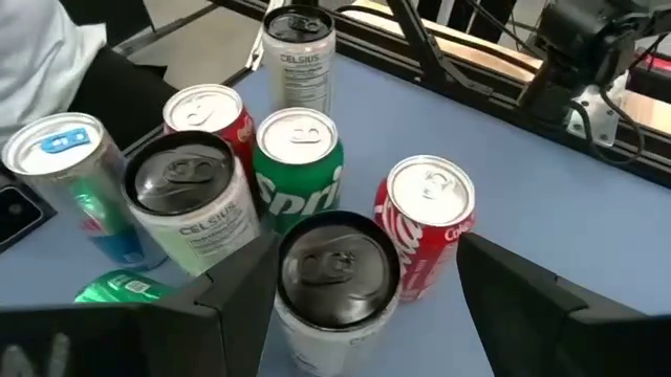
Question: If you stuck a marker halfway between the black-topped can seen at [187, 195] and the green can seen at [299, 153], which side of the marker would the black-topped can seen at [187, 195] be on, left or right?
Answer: Left.

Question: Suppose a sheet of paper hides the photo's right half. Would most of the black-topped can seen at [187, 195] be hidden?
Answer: No.

